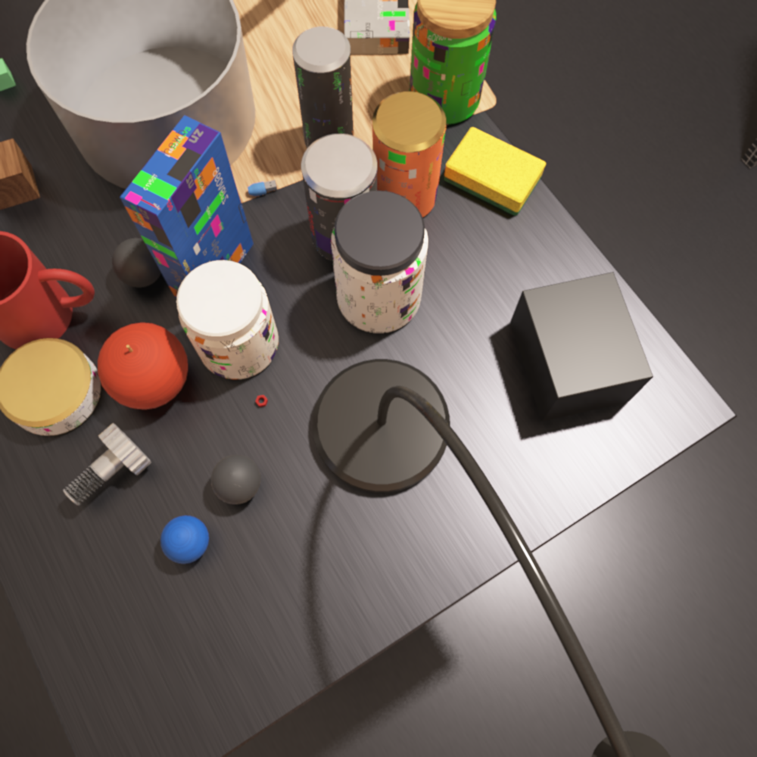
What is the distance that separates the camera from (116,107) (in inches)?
32.24

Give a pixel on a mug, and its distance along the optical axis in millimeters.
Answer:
(35,296), 667 millimeters

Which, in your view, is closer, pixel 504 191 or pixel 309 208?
pixel 309 208

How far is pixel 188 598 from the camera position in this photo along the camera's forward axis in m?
0.646

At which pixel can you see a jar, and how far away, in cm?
[379, 260], 61.6 cm

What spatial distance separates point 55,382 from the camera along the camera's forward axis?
676 mm

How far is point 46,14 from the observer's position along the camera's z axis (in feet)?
2.395

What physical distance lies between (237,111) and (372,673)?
108.0 cm

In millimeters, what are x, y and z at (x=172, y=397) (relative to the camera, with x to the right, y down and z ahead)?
(-186, 17, 684)

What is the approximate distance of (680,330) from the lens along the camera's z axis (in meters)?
1.687

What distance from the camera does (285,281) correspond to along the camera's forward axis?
0.751 meters

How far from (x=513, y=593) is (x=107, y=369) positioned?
1067 mm

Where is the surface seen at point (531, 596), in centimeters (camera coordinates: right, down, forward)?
(30.1, 42.8, 148.7)

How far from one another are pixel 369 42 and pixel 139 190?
380 millimetres

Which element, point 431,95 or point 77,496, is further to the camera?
point 431,95

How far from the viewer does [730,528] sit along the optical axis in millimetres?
1534

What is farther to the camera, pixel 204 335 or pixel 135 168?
pixel 135 168

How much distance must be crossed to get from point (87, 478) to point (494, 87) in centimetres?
160.9

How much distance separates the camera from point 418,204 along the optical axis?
744mm
